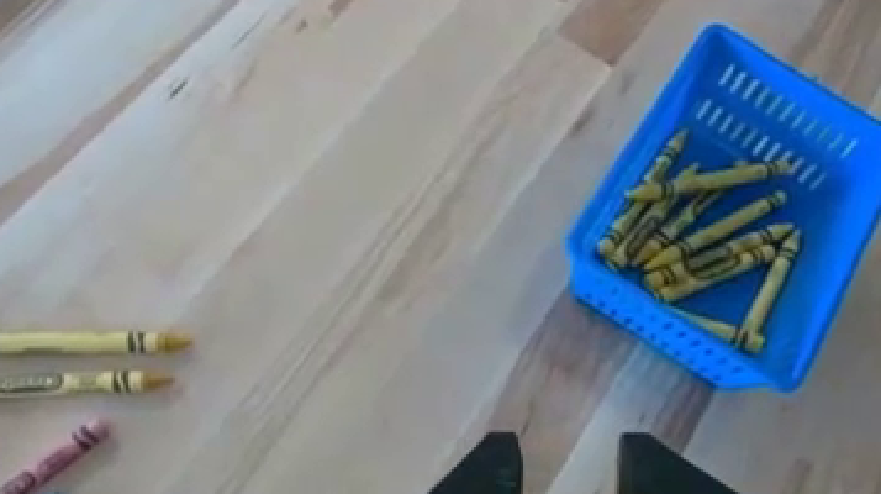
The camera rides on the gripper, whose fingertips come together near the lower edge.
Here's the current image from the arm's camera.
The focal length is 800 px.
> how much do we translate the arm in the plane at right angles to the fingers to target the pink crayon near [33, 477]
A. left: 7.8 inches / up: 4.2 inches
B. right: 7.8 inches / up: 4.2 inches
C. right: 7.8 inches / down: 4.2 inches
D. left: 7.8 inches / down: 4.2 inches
D
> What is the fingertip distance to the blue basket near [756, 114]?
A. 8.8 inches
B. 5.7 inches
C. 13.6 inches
C
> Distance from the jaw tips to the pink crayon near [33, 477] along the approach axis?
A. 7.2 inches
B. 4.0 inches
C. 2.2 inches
A
